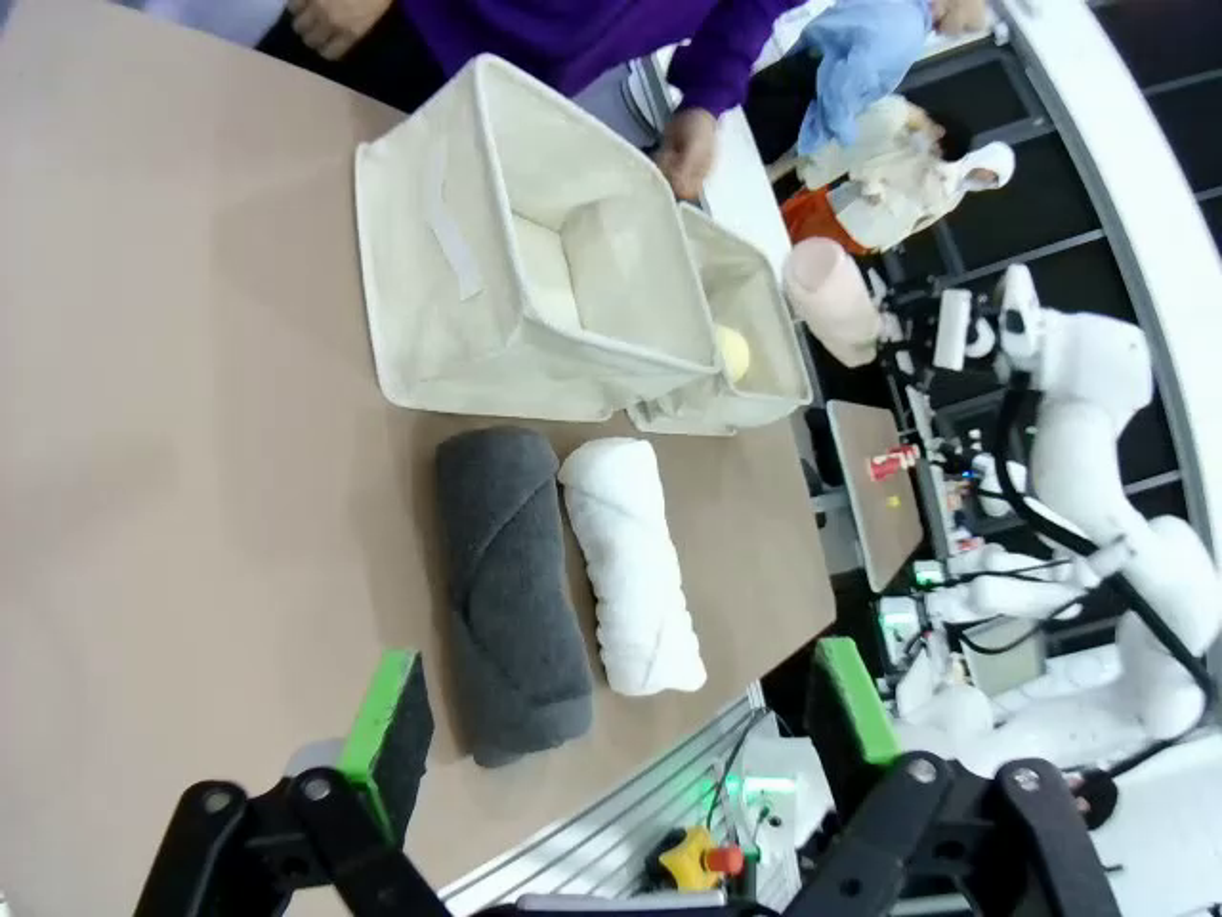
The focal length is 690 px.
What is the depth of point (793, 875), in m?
1.05
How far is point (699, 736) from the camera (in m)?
0.95
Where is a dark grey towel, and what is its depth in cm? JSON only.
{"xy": [524, 679], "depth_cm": 40.3}
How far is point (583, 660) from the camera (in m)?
0.44
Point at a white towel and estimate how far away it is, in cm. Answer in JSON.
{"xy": [613, 486], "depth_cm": 54.0}
